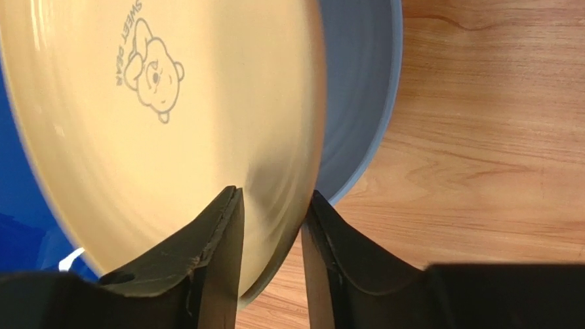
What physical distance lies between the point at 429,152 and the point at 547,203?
5.6 centimetres

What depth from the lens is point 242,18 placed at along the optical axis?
0.13 m

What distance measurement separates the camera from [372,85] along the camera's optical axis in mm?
188

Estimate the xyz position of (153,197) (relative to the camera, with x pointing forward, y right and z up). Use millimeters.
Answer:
(180, -60, -14)

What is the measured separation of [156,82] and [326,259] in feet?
0.37

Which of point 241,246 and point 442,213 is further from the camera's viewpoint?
point 442,213

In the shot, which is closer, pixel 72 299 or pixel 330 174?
pixel 72 299

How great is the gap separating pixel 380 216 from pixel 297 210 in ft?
0.39

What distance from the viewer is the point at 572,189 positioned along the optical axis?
0.19m

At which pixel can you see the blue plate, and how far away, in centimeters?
[353,58], 18.3 centimeters

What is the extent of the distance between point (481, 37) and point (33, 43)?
0.645 feet

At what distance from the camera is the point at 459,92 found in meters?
0.19

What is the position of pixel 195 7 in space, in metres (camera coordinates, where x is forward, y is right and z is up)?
(0.141, -0.033, 0.054)

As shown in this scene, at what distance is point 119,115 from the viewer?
0.18 m

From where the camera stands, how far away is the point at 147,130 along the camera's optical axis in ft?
0.57

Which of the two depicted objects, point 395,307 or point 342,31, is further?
point 342,31

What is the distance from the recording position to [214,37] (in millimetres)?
139

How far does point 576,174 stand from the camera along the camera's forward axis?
186mm
